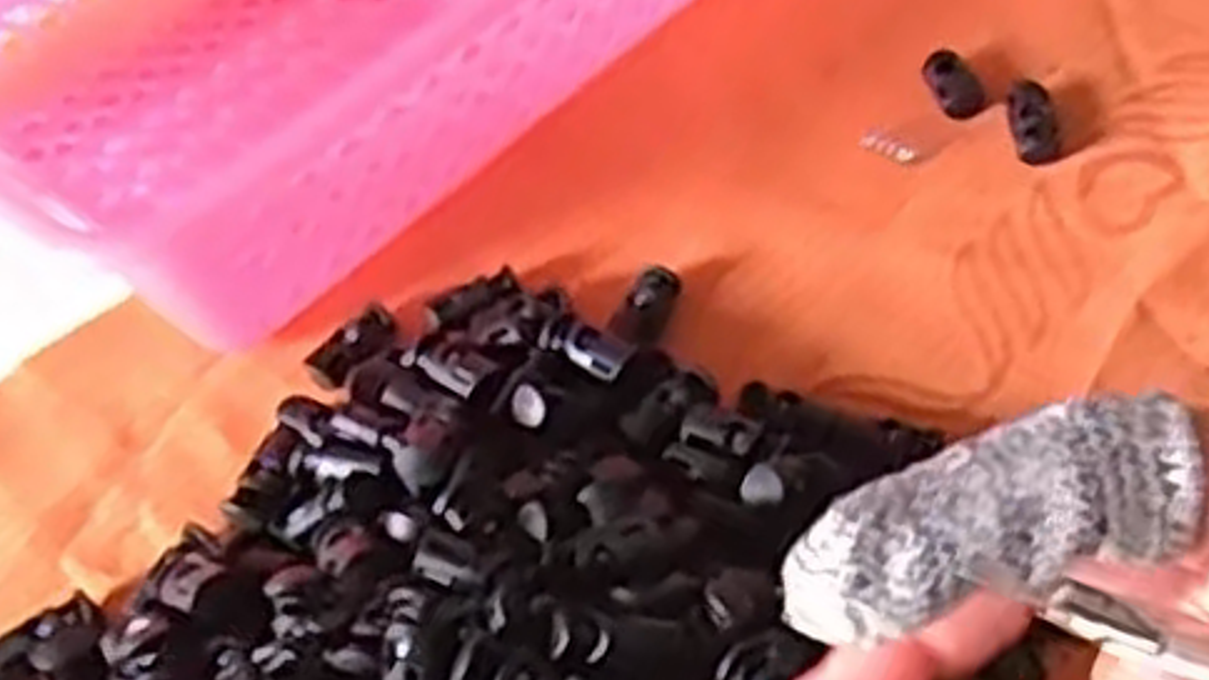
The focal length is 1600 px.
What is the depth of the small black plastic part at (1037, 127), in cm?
47.6
